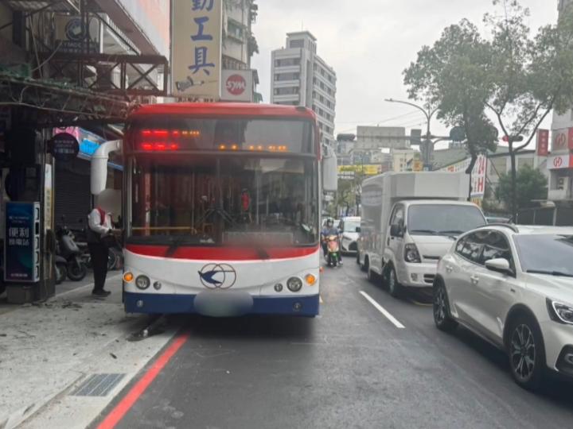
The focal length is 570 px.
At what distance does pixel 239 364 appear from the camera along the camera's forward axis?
6.49 metres

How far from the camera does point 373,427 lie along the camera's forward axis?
472cm

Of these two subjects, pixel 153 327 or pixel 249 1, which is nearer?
pixel 153 327

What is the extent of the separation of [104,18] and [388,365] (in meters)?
13.7

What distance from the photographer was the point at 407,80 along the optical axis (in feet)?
93.7

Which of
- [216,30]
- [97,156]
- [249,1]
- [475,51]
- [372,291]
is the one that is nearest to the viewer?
[97,156]

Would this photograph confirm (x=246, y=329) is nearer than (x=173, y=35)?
Yes

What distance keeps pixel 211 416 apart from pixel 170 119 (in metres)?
3.99

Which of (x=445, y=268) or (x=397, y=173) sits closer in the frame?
(x=445, y=268)

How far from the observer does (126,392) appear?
17.7 feet

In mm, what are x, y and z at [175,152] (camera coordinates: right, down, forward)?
(-1439, -799, 7325)

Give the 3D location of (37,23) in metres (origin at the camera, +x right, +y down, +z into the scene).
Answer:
(-5.74, -4.40, 12.90)

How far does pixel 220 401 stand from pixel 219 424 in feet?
1.85

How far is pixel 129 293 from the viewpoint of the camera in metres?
7.28

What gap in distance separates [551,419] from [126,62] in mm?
11378

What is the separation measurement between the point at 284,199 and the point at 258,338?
1.95 meters

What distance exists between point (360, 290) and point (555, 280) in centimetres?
758

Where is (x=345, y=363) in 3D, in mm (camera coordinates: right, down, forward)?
(692, 1748, 6697)

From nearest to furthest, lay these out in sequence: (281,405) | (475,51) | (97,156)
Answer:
1. (281,405)
2. (97,156)
3. (475,51)

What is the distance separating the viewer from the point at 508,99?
82.0 ft

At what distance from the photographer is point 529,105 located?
82.3ft

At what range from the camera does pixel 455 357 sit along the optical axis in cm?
709

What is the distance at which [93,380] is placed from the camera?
5.73 metres
